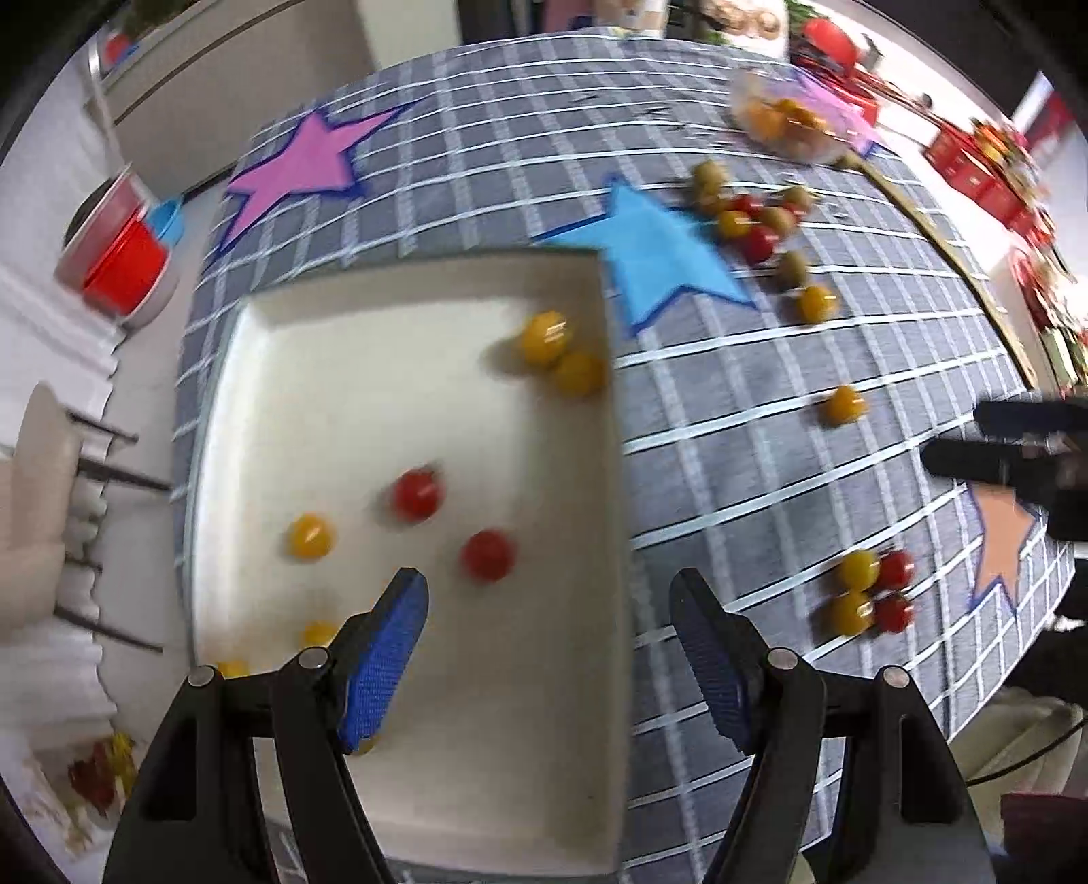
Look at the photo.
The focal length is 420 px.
In image terms, which way, left or right, should the gripper shift to go from the yellow cherry tomato @ [311, 538] over to the blue star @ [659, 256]?
Right.
If you pull the yellow cherry tomato @ [311, 538] toward the centre of the photo, on which side of it are you, left or right?
Right.
Would the yellow cherry tomato @ [311, 538] have a smaller row number than the blue star in an image array where row 0 is the top?
No.
After a vertical flip of this frame, where would the white tray @ [357, 379] appear: left or right?
Left.
